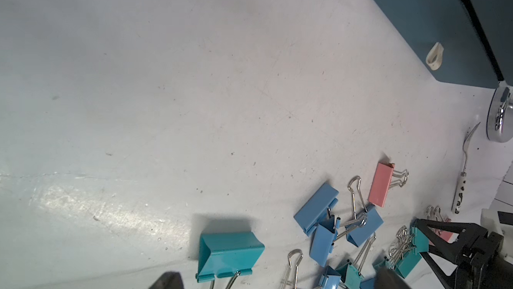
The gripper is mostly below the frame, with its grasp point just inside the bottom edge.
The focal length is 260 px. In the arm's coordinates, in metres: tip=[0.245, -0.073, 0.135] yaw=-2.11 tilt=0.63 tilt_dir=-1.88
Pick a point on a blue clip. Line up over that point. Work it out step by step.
Blue clip: pixel (323, 201)
Spot straight below the gripper: (175, 161)
Error right in the image ~ 0.138 m
Error up in the image ~ -0.073 m
Image right, in the arm's axes = (cos(yaw), sin(yaw)) = (cos(-2.11), sin(-2.11)) = (-0.513, -0.858)
Image up, in the arm's axes = (-sin(yaw), cos(yaw)) = (0.858, -0.513)
Move = error right * image right + error up * image up = 0.138 * (-0.513, -0.858) + (-0.073) * (0.858, -0.513) = (-0.133, -0.081) m
Target = tip + move = (0.245, -0.073) + (-0.133, -0.081) = (0.112, -0.154) m
Distance to move = sqrt((-0.133)**2 + (-0.081)**2) = 0.156 m
Lined up to begin with (within 0.02 m)? 0.156 >= 0.02, so no
